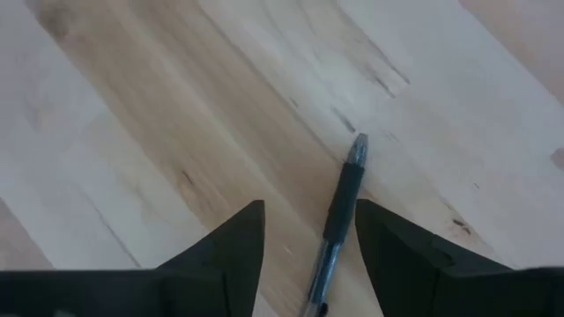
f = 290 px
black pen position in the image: x=339, y=210
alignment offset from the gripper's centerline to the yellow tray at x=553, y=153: Not in view
